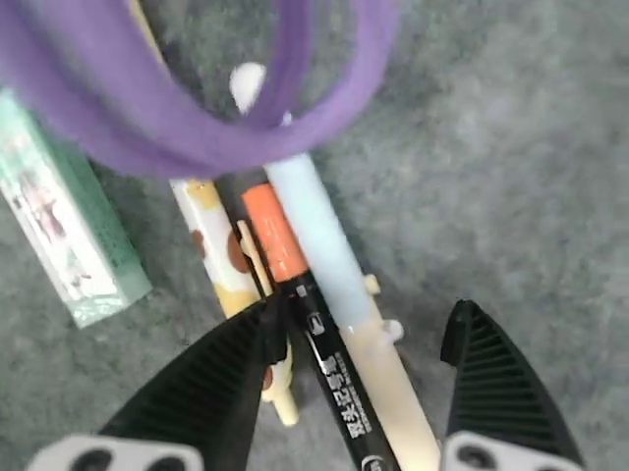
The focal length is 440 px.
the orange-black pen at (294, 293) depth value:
121 millimetres
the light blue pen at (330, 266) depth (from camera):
117 millimetres
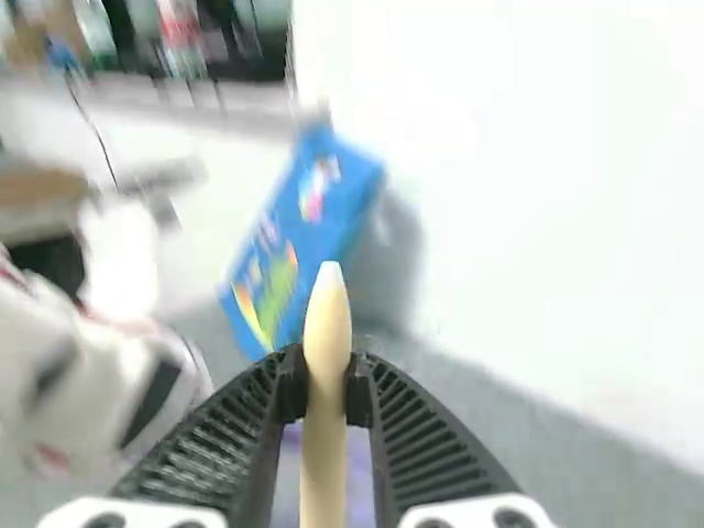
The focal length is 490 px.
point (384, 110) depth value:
578 millimetres
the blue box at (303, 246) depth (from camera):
595 millimetres
